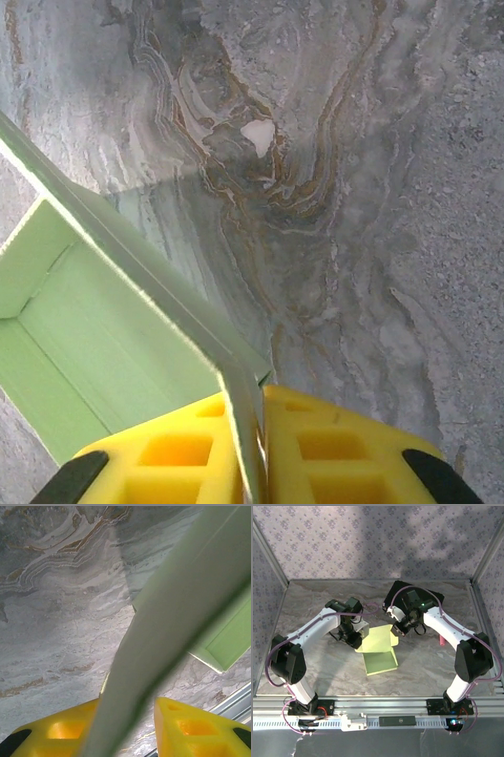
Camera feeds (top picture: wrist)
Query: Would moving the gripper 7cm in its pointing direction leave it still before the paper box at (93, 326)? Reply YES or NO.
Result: YES.
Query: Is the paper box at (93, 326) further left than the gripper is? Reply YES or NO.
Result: YES.
